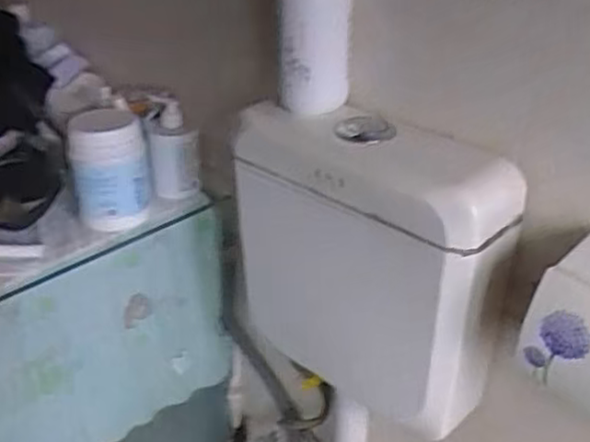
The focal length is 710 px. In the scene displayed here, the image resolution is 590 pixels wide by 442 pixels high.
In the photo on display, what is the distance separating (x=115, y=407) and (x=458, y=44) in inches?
30.15

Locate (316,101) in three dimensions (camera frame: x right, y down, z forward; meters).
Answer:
(0.024, -0.138, 0.835)

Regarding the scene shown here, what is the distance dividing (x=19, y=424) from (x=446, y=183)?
2.358 ft

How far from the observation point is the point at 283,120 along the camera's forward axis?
2.842 ft

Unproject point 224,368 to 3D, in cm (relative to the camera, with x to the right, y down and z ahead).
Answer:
(-13.2, 27.5, 130.9)

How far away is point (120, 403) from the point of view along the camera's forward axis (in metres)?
1.129

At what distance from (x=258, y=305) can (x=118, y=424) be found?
302 mm

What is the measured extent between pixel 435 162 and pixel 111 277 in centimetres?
51.3

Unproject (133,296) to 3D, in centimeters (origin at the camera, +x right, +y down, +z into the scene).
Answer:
(-24.7, 11.6, 108.2)

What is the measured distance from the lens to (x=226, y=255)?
1.185 m

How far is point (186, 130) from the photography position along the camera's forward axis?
1.055m

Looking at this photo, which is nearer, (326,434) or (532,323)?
(532,323)

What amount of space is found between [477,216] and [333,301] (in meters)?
0.366

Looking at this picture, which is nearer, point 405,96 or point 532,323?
point 532,323

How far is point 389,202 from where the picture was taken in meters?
0.761

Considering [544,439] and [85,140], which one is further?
[85,140]

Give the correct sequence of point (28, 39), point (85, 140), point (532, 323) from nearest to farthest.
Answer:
1. point (532, 323)
2. point (85, 140)
3. point (28, 39)

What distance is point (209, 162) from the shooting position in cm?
109.8

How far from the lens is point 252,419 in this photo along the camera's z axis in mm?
1384

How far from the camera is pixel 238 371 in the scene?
133.2 cm

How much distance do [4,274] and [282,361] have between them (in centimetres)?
46.7

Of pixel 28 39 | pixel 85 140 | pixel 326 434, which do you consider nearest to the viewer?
pixel 85 140

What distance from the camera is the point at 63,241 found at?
1013 mm
